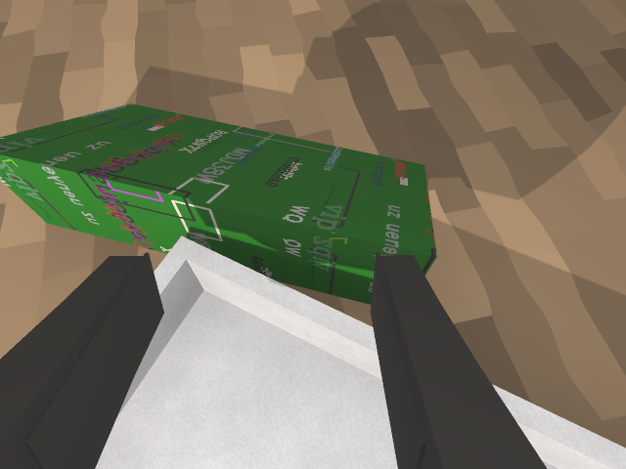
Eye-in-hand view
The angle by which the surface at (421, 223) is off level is 32 degrees.
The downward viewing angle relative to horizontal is 60 degrees.
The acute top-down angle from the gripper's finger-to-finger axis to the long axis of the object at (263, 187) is 15 degrees.
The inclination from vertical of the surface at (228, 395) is 90 degrees.
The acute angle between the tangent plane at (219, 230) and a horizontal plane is 90 degrees.
